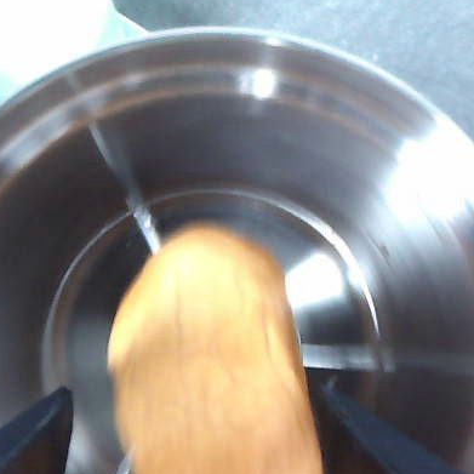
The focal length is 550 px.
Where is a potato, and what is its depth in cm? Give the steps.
Position in the image: (217, 429)
Endpoints: (115, 419), (305, 381)
Apparent size = √((305 - 115)² + (419 - 381)²) = 194 px
Actual size ≈ 4.7 cm
Depth = focal length × actual size / apparent size = 550 × 4.7 / 194 = 13.3 cm
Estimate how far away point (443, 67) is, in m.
0.27
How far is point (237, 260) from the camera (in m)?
0.13
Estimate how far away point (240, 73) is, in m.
0.14
